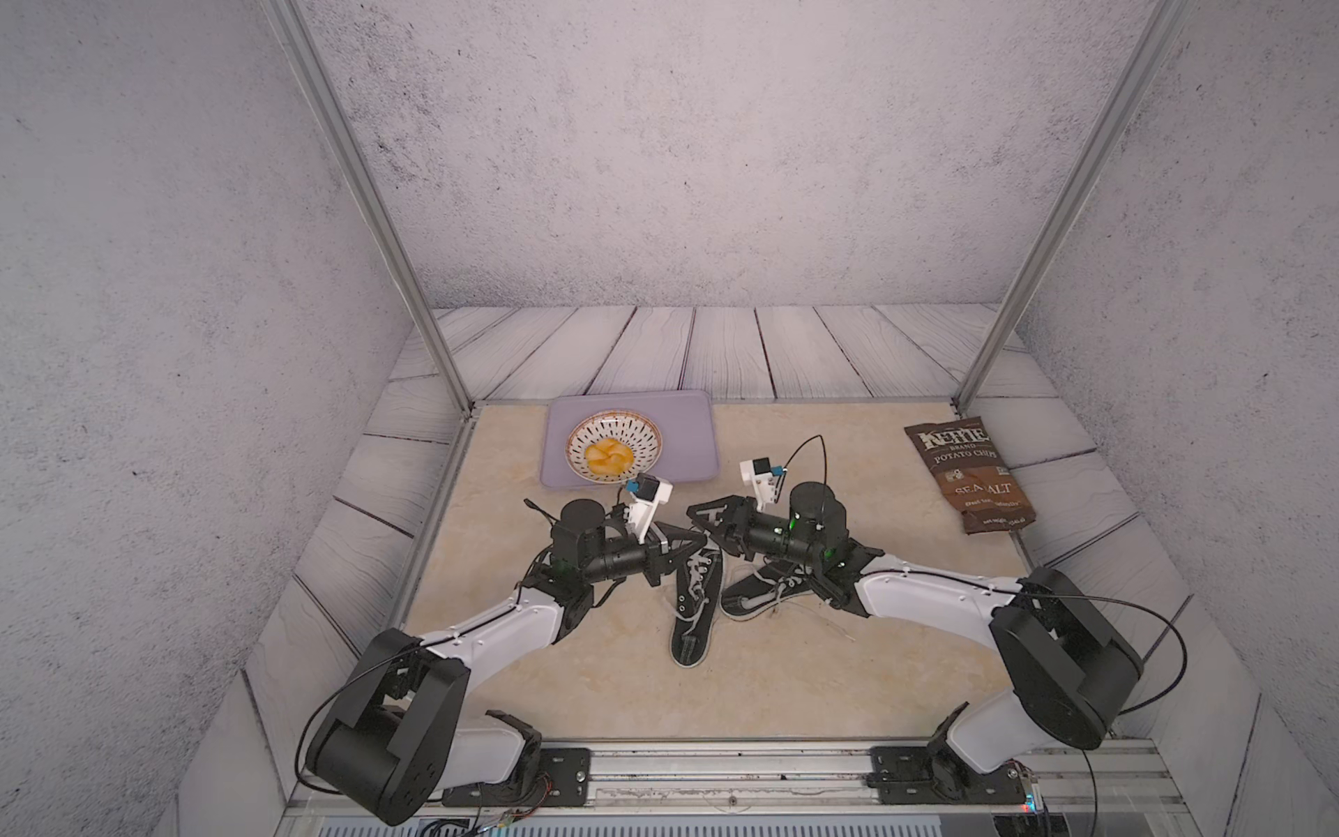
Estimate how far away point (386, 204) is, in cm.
91.3
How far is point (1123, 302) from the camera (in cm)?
81.5
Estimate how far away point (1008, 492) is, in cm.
105.3
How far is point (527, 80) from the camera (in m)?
0.79
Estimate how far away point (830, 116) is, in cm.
81.9
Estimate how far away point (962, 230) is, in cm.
95.8
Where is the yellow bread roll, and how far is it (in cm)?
(606, 457), 108.2 cm
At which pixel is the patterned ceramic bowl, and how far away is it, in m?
(606, 446), 1.097 m
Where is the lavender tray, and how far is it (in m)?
(642, 434), 1.152 m
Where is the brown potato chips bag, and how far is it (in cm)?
(988, 500), 102.1 cm
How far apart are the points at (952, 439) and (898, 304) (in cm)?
31.4
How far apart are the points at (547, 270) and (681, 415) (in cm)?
42.1
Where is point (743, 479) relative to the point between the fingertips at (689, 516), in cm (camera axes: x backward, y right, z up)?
0.3, 8.1, 5.6
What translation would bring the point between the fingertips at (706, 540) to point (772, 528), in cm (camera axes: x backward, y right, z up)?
5.6, 8.8, 2.8
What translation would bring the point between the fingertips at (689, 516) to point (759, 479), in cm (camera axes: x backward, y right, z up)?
0.8, 10.4, 5.6
